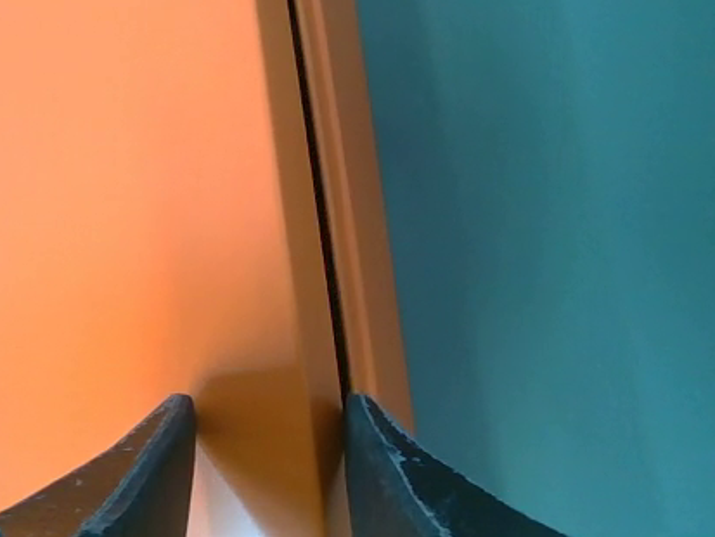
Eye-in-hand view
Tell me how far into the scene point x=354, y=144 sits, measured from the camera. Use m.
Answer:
Around 0.152 m.
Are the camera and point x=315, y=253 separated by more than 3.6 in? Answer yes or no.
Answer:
Yes.
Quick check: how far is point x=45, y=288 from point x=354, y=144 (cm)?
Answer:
Around 8.4 cm.
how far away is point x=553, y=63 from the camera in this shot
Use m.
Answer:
Around 0.214 m.
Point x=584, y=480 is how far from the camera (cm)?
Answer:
Around 20.8 cm.
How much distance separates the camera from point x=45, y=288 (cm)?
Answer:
Around 16.3 cm.
